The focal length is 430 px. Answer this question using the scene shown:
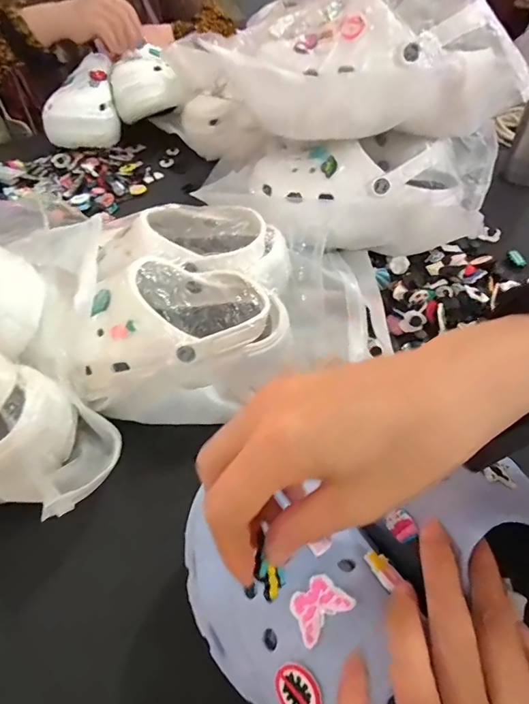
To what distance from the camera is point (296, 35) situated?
0.414m

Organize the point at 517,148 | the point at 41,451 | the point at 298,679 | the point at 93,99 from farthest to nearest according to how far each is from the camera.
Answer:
1. the point at 93,99
2. the point at 517,148
3. the point at 41,451
4. the point at 298,679

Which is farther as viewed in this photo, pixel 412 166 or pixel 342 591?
pixel 412 166

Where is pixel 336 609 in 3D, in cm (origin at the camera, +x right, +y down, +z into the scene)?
(3.5, 12.6, 21.0)

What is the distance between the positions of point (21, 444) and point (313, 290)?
0.929 ft

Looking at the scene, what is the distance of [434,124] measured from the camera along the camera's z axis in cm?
43.8

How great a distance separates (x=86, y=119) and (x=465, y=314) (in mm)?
602

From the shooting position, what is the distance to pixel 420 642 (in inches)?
7.39

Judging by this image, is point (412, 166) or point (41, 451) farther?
point (412, 166)

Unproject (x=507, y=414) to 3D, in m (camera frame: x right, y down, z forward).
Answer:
(0.092, 0.024, 0.163)

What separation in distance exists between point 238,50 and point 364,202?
19.7 centimetres

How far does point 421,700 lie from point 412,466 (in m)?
0.101

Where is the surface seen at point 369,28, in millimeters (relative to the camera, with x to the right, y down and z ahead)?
(100, -311, 411)

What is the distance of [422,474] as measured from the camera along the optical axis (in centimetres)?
15.8

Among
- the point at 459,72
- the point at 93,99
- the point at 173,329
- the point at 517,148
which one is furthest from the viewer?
the point at 93,99

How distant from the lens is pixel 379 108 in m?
0.427

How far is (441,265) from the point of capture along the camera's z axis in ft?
1.583

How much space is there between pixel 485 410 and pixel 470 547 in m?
0.096

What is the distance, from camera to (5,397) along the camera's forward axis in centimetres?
30.4

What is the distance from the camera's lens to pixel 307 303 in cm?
42.4

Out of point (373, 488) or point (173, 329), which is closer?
point (373, 488)

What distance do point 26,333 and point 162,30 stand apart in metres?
0.744

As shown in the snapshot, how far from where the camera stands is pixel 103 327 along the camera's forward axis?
0.380 metres
